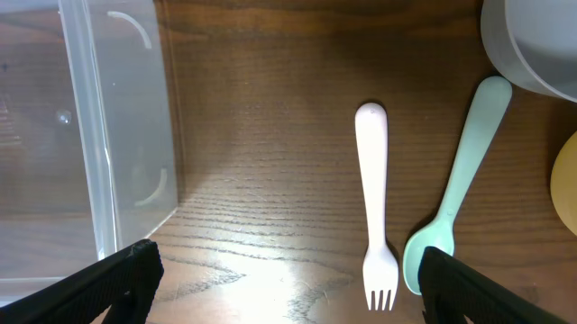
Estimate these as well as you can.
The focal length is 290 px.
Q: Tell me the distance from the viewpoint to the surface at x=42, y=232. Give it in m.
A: 0.246 metres
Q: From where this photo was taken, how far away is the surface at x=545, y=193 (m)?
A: 0.205 metres
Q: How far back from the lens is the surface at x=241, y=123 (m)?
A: 0.218 metres
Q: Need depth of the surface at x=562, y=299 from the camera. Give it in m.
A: 0.215 metres
